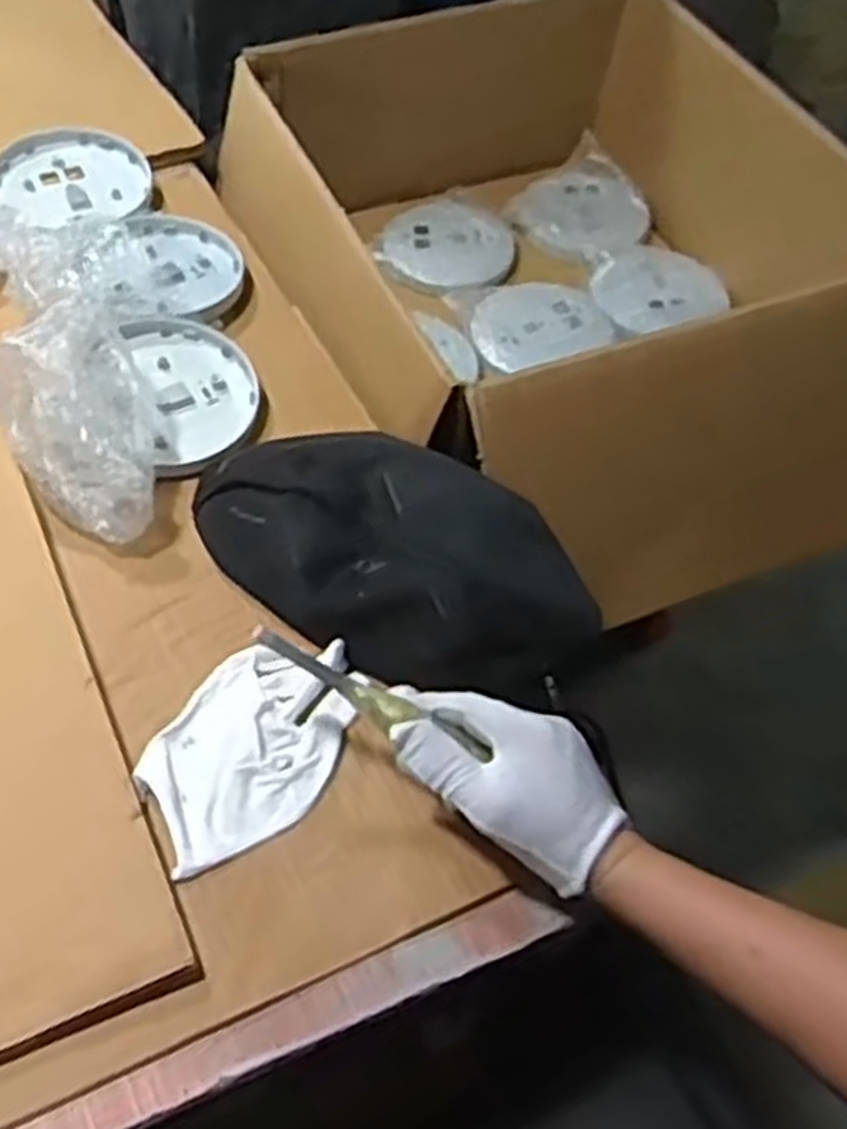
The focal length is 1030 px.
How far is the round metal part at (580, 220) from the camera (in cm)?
112.6
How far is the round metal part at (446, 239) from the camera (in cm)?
109.3
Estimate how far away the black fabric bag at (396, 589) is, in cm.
65.6
